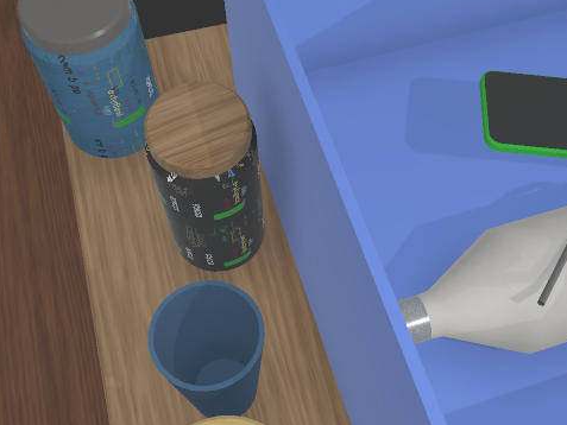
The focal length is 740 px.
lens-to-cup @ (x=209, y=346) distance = 50 cm.
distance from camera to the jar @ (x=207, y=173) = 44 cm.
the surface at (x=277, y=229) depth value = 57 cm.
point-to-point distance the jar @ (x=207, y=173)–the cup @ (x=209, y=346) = 13 cm.
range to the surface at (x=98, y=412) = 112 cm.
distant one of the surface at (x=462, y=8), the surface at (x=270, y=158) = The surface at (x=462, y=8).
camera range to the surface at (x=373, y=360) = 36 cm.
